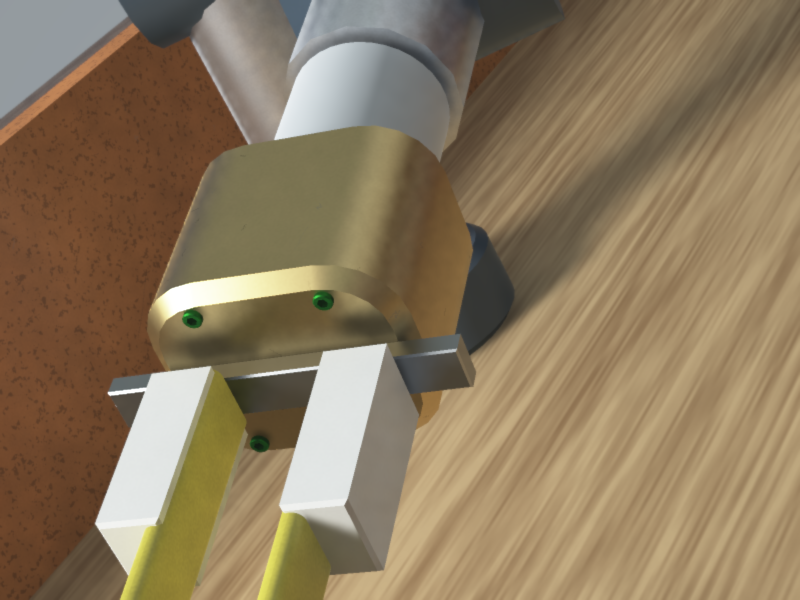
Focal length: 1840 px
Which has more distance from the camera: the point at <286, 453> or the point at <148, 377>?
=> The point at <286, 453> is the more distant one.
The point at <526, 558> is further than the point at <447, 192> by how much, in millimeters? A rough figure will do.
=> It's 137 mm deeper.
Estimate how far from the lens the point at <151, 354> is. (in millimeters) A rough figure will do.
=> I'd estimate 837 mm.
